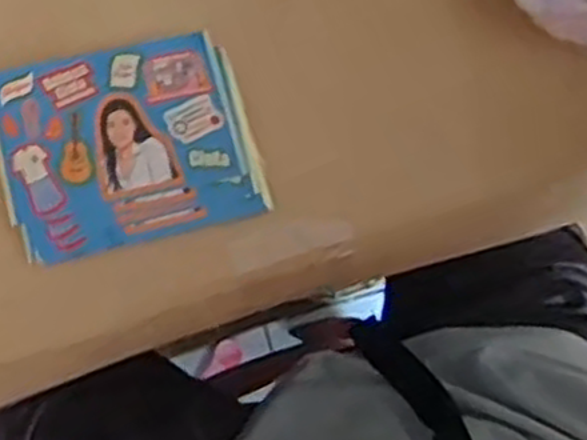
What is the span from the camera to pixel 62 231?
33.0 cm

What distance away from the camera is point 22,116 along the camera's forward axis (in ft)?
1.075

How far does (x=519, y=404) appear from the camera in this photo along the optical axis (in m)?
0.609

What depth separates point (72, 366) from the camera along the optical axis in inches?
13.51

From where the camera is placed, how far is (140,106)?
1.122 ft

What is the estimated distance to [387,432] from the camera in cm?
57.3

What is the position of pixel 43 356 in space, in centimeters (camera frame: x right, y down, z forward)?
(-9.6, 5.3, 33.9)

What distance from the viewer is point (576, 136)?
1.328 feet

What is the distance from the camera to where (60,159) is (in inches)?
13.01

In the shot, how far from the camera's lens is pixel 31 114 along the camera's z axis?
32.9 centimetres

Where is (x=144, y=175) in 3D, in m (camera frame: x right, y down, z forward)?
(-0.057, -0.017, 0.340)

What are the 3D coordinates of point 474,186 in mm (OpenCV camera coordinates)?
(72, -16, 407)
